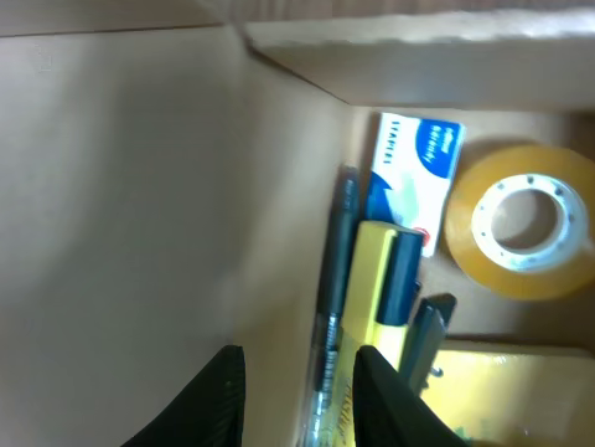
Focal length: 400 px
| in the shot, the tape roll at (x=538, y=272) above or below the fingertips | above |
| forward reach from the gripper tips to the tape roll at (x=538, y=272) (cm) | 5.0 |
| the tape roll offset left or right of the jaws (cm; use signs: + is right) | 8.7 |
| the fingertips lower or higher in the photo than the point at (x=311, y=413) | higher |
